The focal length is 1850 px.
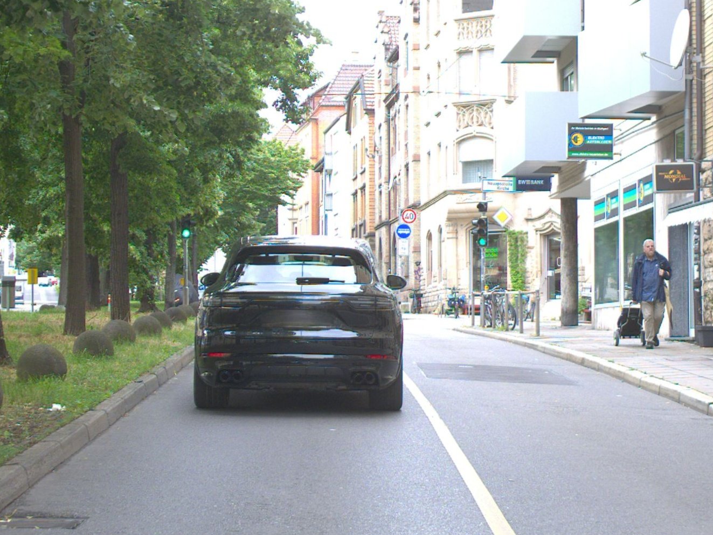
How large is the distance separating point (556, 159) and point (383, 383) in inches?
1064

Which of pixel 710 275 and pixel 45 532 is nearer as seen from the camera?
pixel 45 532

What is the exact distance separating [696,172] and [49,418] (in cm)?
1745

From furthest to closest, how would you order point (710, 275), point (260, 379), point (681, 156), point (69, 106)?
point (681, 156) → point (710, 275) → point (69, 106) → point (260, 379)

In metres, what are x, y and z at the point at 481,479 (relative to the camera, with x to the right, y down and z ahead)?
(0.85, 1.43, 12.52)

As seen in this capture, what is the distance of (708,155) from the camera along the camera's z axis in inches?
1228

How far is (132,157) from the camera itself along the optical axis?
34394 millimetres

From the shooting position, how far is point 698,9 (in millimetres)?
31258

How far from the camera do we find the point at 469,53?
2877 inches

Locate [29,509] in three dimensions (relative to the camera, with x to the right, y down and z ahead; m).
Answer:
(-1.92, 1.41, 10.86)

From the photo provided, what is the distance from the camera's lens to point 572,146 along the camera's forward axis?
42916mm

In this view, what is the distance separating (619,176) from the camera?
133 ft

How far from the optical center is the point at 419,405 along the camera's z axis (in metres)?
18.3

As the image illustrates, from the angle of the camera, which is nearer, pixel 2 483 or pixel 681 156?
pixel 2 483

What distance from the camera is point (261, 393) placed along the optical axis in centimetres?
1708

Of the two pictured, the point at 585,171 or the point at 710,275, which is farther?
the point at 585,171

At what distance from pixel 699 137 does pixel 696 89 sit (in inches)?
93.4

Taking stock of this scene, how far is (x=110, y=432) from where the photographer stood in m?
14.7

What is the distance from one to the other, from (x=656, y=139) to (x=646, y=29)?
5.00 metres

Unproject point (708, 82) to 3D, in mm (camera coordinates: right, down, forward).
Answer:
(5960, -3101, 31199)

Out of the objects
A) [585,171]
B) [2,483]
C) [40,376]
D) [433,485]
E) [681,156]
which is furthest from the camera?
[585,171]

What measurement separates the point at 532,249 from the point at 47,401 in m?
56.8

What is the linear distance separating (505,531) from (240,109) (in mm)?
23244
